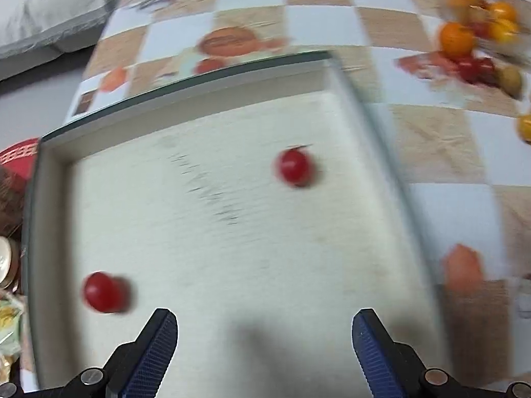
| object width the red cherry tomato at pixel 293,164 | 2 centimeters. |
